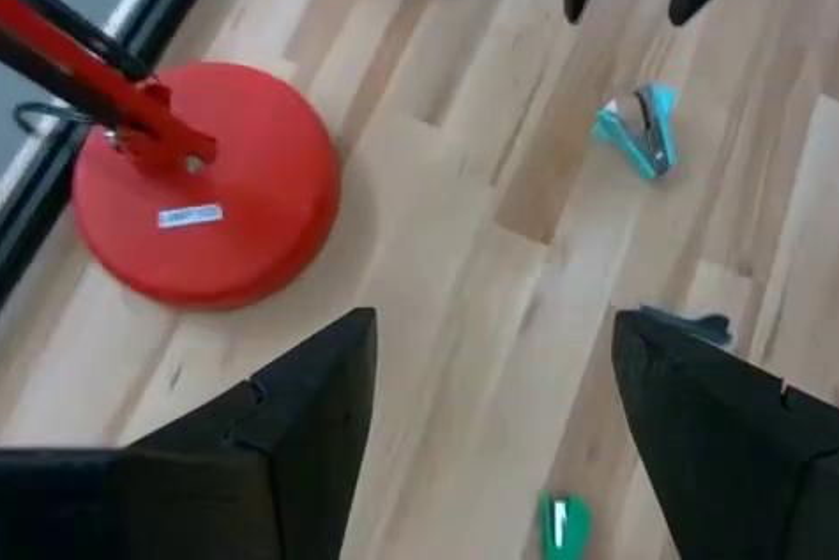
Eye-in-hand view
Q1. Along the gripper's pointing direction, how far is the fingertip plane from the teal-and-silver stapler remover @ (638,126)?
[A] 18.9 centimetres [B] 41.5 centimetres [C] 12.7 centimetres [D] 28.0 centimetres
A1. [D] 28.0 centimetres

